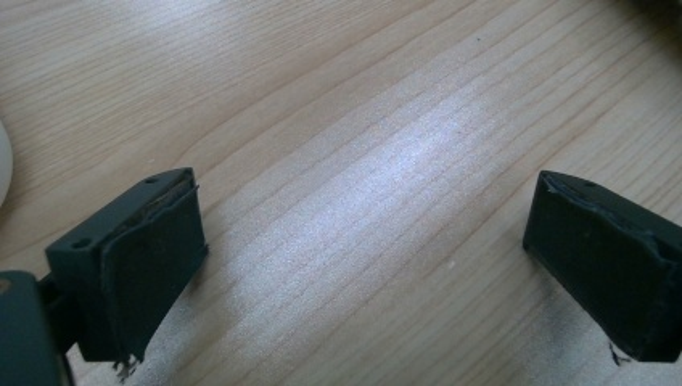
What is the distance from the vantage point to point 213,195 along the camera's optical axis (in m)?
0.104

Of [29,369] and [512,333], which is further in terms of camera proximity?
[512,333]

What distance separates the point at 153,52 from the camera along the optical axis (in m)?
0.125

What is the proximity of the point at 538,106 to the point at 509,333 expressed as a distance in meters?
0.076

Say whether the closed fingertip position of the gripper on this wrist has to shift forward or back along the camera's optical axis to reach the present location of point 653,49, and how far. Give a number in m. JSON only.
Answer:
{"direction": "forward", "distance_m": 0.018}

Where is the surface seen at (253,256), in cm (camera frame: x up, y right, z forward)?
(-1.8, -2.5, 9.8)

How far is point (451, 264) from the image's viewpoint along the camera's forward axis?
98mm

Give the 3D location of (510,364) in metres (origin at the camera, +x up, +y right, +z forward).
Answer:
(-0.044, 0.043, 0.089)

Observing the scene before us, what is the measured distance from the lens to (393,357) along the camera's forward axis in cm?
8.9

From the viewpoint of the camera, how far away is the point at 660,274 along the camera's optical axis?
5.6cm

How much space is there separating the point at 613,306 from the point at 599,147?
0.226 feet

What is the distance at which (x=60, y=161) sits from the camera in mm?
107

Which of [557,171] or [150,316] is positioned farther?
[557,171]

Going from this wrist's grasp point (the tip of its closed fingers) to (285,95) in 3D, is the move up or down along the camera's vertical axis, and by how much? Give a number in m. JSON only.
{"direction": "up", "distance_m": 0.035}

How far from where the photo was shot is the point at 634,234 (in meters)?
0.061

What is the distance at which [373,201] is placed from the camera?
0.105 m

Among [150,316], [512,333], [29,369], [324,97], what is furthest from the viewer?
[324,97]

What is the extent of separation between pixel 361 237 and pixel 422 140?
3.8cm

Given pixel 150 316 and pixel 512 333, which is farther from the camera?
pixel 512 333

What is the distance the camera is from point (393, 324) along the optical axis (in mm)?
92

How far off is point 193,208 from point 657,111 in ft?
0.499

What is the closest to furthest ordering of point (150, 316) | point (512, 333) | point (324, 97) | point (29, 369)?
1. point (29, 369)
2. point (150, 316)
3. point (512, 333)
4. point (324, 97)

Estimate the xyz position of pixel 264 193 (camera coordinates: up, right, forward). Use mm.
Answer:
(0, -23, 105)

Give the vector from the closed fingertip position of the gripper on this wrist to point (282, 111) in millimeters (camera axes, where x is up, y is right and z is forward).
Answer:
(29, -29, 4)

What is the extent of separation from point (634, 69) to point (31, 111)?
21.0 centimetres

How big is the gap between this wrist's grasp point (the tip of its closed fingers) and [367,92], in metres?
0.038

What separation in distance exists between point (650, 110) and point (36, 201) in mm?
200
